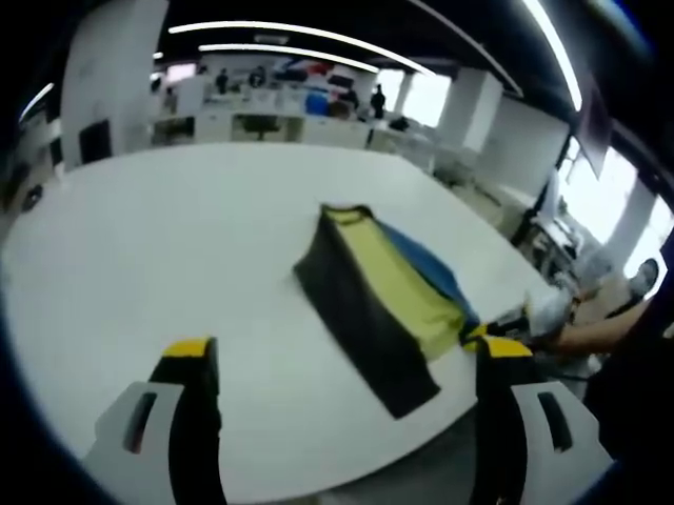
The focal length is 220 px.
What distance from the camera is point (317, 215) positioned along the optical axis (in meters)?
0.550

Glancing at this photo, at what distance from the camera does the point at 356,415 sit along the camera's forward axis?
8.71 inches

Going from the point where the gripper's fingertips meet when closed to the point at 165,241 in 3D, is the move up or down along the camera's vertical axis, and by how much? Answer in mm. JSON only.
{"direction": "up", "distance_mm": 60}

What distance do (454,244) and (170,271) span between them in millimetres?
701

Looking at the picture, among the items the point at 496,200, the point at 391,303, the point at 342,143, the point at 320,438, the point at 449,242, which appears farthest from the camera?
the point at 496,200

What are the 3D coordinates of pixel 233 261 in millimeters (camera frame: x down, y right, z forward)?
(27, -202, 368)

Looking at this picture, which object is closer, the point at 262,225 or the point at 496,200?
the point at 262,225

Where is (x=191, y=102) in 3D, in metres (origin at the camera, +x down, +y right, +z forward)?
(-1.430, -1.538, 1.478)

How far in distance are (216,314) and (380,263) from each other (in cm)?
32.2

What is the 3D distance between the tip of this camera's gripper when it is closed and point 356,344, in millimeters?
193

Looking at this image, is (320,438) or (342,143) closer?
(320,438)

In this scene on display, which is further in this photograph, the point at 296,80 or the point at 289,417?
the point at 296,80

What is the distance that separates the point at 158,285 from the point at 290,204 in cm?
37.6

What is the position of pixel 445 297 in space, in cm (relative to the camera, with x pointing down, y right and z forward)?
(9.9, 19.4, 39.6)

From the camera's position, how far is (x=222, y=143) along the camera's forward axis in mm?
846

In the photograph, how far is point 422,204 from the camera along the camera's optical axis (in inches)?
30.90

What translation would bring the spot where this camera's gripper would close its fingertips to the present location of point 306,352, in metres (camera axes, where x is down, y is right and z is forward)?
(0.095, -0.050, 0.154)

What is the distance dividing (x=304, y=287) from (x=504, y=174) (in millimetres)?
5397

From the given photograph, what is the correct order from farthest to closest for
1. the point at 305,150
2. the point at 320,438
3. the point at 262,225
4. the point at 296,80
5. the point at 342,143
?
the point at 296,80
the point at 342,143
the point at 305,150
the point at 262,225
the point at 320,438

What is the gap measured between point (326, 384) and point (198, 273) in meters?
0.275

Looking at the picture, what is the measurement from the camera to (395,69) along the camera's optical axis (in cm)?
548.8

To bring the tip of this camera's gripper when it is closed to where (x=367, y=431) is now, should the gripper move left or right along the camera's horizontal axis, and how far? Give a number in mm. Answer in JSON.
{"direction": "right", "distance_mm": 29}

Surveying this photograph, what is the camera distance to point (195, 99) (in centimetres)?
148.5

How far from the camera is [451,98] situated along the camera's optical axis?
3.552 m

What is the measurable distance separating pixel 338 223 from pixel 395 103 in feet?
24.266

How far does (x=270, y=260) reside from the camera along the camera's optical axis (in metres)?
0.394

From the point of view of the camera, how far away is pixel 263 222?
47.7 centimetres
